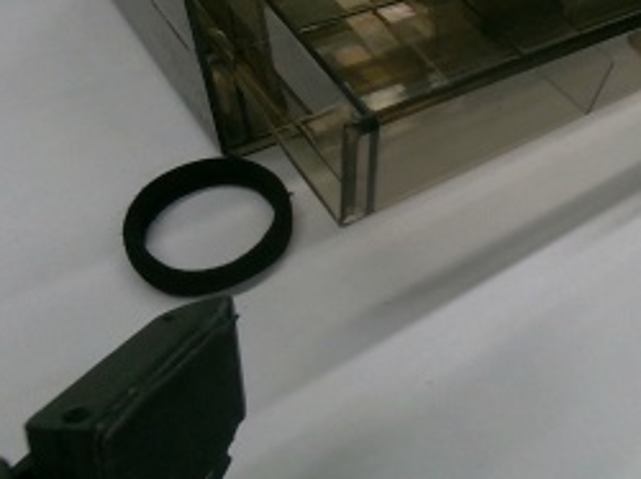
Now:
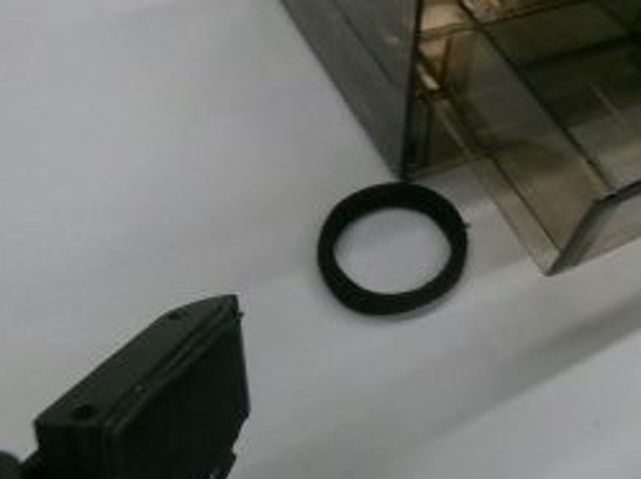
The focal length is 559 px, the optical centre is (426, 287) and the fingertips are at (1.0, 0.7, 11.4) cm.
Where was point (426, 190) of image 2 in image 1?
[249, 164]
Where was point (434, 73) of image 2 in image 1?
[228, 33]
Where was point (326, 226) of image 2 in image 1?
[133, 210]
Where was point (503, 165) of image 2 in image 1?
[303, 126]
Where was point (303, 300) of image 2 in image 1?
[111, 289]
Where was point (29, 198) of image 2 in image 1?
out of view
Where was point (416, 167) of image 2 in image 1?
[240, 143]
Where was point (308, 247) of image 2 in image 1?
[117, 233]
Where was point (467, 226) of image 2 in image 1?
[290, 194]
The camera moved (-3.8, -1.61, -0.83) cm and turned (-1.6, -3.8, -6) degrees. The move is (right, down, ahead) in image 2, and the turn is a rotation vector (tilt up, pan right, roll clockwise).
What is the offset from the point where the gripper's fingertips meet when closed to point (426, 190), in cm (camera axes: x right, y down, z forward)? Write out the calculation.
In image 1: (249, 164)
Lens distortion: small
With the camera's turn undone = (249, 164) rotated by (1.6, 3.8, 6) degrees = (302, 134)
Parallax in x = 302 - 426 = -124 px
Pixels from centre = 302 - 426 = -124 px
Depth = (focal length · move right - pixels from centre · move ahead) / parallax = (559 · (-3.8) - (-124) · (-0.83)) / (-124) = (-2124.2 - 102.92) / (-124) = -2227.12 / (-124) = 18.0 cm
Right of the camera = (x - centre x) · depth / focal length = (426 - 426) · 18.0 / 559 = 0.0 cm
Down from the camera = (y - centre y) · depth / focal length = (190 - 287) · 18.0 / 559 = -3.1 cm
From the fingertips = (right, down, depth) - fingertips = (0.0, -3.1, 18.0) - (1.0, 0.7, 11.4) = (-1.0, -3.8, 6.6) cm
Between the fingers? no
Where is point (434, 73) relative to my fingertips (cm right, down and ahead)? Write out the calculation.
In image 1: (228, 33)
Lens distortion: small
With the camera's turn undone = (228, 33) rotated by (1.6, 3.8, 6) degrees = (294, 2)
Parallax in x = 294 - 434 = -140 px
Pixels from centre = 294 - 426 = -132 px
Depth = (focal length · move right - pixels from centre · move ahead) / parallax = (559 · (-3.8) - (-132) · (-0.83)) / (-140) = (-2124.2 - 109.56) / (-140) = -2233.76 / (-140) = 16.0 cm
Right of the camera = (x - centre x) · depth / focal length = (434 - 426) · 16.0 / 559 = 0.2 cm
Down from the camera = (y - centre y) · depth / focal length = (73 - 287) · 16.0 / 559 = -6.1 cm
From the fingertips = (right, down, depth) - fingertips = (0.2, -6.1, 16.0) - (1.0, 0.7, 11.4) = (-0.8, -6.8, 4.6) cm
Between the fingers? no
